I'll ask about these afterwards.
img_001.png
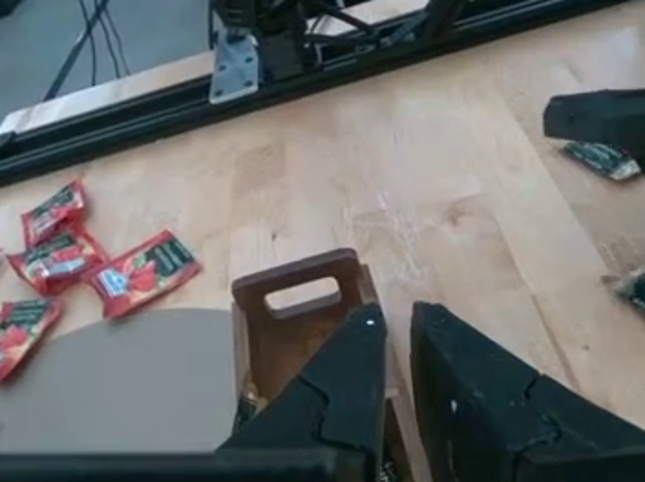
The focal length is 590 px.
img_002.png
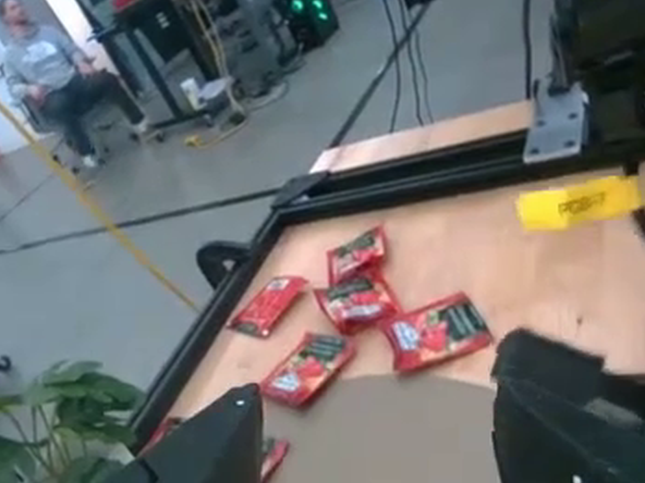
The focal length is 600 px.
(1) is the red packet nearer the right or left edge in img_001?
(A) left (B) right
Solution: A
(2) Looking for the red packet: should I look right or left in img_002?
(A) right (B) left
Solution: A
